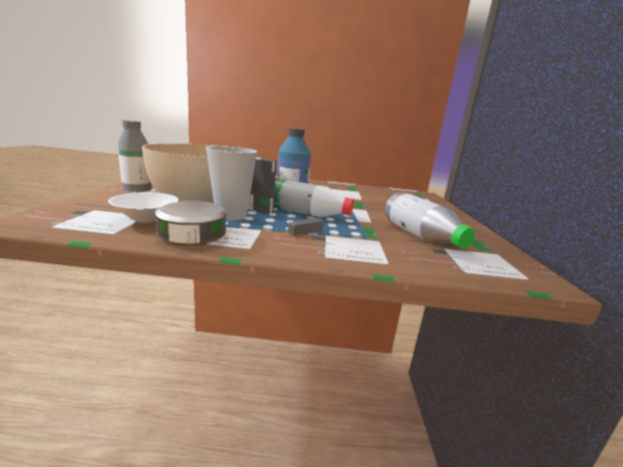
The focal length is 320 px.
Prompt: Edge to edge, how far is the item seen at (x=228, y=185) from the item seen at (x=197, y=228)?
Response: 28 millimetres

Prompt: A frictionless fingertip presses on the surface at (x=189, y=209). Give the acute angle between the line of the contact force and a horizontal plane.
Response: 90 deg

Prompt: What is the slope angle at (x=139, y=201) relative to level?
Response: 46 deg

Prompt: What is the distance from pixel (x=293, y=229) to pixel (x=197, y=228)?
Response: 130 millimetres

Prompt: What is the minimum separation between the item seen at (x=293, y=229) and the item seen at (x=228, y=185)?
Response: 83 millimetres

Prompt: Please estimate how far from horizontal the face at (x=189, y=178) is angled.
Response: 80 deg

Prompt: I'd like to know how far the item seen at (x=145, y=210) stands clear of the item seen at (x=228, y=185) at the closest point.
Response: 50 millimetres

